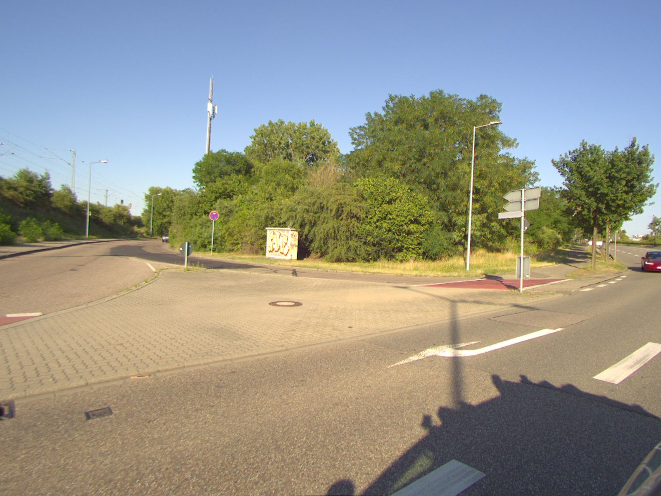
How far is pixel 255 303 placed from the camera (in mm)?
9298

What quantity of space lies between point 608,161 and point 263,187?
25995 millimetres

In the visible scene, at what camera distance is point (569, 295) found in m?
13.0

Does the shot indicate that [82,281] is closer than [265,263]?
Yes

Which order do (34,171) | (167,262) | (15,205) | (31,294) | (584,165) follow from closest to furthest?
(31,294) < (167,262) < (584,165) < (15,205) < (34,171)

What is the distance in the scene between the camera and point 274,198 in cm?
3482

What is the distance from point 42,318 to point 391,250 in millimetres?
20674

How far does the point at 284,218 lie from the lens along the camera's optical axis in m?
27.1

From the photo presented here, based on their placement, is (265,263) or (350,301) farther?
(265,263)

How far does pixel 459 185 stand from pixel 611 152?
31.7 feet

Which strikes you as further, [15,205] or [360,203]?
[15,205]

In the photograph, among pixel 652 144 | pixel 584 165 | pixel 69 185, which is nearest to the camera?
pixel 652 144

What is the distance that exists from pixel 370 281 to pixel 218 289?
239 inches

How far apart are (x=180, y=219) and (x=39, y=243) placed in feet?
45.6

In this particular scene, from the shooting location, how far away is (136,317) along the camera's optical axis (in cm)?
738

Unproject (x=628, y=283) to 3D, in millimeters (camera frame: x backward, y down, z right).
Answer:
(-17693, 1506, 13043)

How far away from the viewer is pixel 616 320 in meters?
8.56

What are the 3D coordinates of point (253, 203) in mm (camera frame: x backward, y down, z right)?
(-33659, -3470, -6258)

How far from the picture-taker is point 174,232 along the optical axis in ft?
137

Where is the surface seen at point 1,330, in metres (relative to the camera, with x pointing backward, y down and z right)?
(-6.18, 1.18, -4.86)

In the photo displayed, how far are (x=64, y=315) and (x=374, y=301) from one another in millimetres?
6427

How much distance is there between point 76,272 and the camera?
45.6ft

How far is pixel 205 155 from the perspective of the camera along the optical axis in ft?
142
